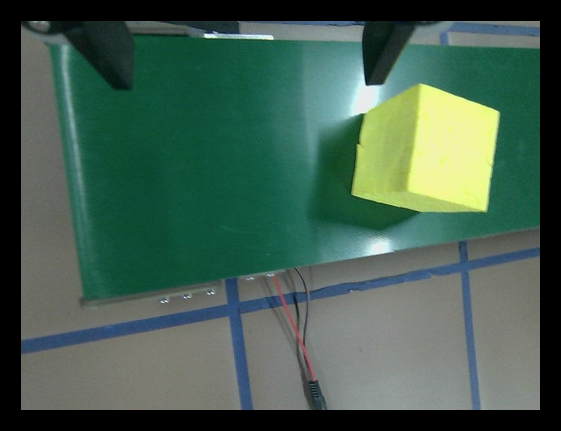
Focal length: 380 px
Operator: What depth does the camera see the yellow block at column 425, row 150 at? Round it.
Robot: Roughly 21 cm
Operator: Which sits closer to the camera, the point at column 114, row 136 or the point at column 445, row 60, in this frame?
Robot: The point at column 114, row 136
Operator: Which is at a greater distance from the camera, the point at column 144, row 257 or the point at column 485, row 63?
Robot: The point at column 485, row 63
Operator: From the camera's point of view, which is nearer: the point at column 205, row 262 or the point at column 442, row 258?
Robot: The point at column 205, row 262
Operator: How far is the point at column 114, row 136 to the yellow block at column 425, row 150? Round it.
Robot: Roughly 18 cm
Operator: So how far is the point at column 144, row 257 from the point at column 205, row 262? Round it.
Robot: Roughly 4 cm
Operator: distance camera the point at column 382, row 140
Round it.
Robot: Roughly 24 cm
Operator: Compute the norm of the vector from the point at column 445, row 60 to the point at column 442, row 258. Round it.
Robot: Roughly 19 cm
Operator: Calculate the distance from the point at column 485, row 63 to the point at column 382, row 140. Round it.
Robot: Roughly 13 cm
